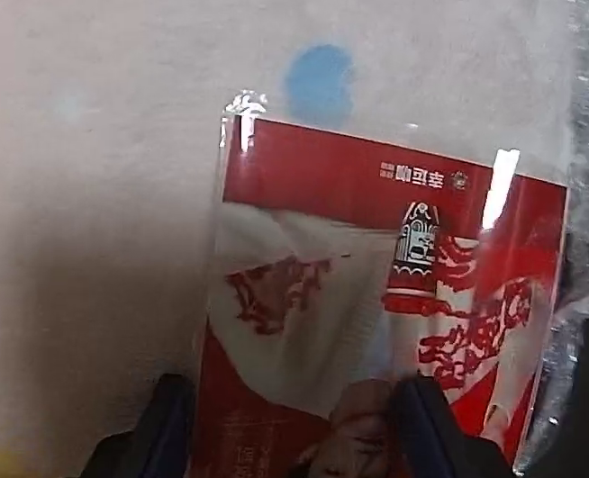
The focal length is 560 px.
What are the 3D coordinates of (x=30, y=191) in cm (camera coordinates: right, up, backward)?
(-4.3, 0.8, -8.2)

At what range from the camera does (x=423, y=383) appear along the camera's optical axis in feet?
0.362

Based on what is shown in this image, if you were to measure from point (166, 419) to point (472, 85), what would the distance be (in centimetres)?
9.0

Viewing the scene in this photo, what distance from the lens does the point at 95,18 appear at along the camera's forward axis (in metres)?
0.086

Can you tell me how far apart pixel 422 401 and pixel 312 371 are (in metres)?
0.024

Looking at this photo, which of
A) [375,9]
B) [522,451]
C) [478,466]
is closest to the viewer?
[478,466]

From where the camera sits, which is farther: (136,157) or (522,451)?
(522,451)

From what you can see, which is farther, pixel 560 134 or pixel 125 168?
pixel 560 134

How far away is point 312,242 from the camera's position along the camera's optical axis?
109 millimetres

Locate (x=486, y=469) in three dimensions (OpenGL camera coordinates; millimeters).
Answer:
(31, -38, -81)

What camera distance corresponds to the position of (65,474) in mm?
87

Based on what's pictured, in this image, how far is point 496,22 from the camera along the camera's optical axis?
0.112 meters

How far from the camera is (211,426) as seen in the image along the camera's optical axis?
10.8 centimetres

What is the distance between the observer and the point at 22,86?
81 millimetres

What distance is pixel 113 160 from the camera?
0.087 meters

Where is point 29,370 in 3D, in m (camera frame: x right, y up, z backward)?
(-0.044, -0.022, -0.083)

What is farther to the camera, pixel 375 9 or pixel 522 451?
pixel 522 451

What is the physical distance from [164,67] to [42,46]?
0.85 inches

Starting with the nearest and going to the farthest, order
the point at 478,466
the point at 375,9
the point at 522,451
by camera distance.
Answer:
the point at 478,466, the point at 375,9, the point at 522,451

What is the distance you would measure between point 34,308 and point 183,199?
0.031 meters

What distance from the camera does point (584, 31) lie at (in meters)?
0.122

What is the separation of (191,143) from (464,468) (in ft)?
0.232

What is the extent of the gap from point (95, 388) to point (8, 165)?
0.040 metres
